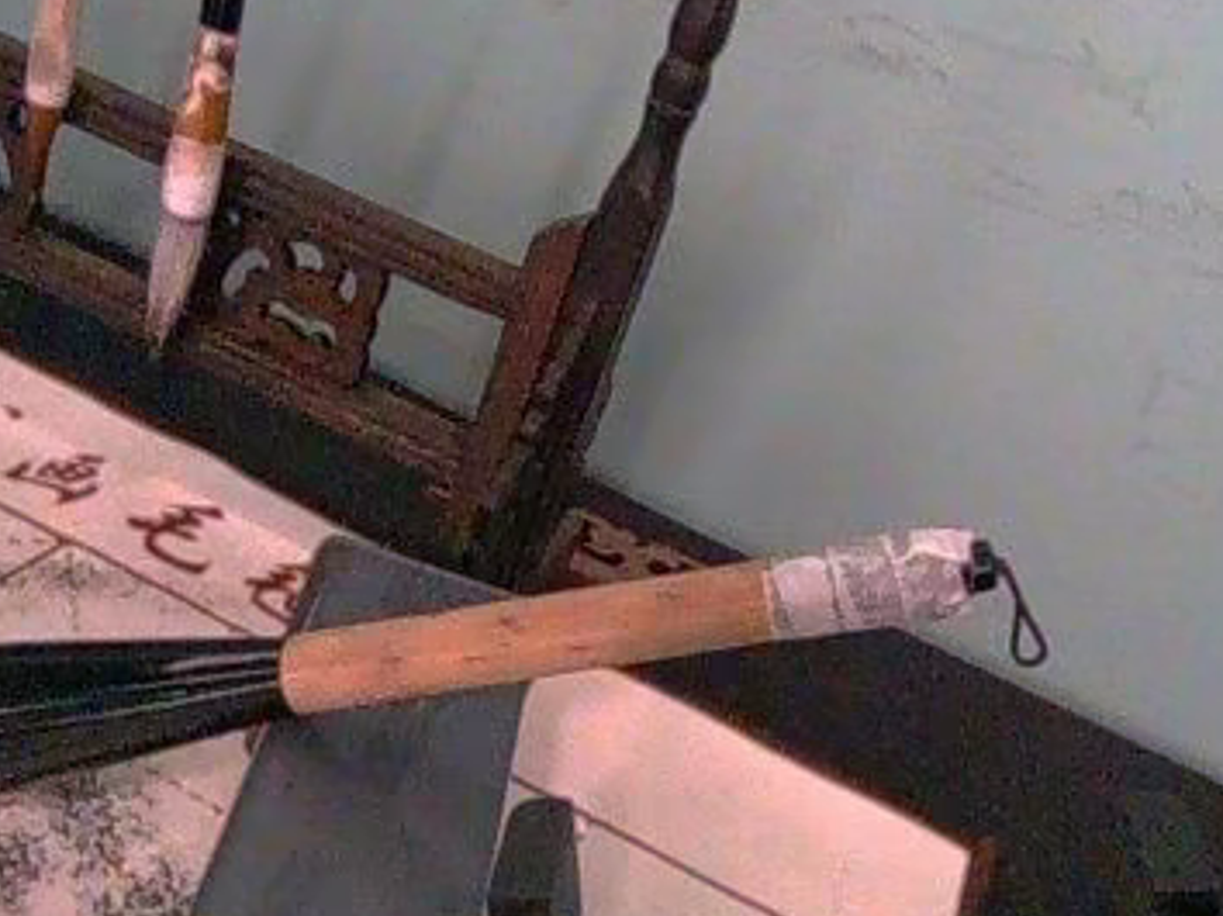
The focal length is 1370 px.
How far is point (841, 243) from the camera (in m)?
0.417
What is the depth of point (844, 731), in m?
0.393
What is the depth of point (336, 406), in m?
0.337
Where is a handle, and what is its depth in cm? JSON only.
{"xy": [889, 578], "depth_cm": 21.3}
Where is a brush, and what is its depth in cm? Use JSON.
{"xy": [198, 122], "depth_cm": 30.6}
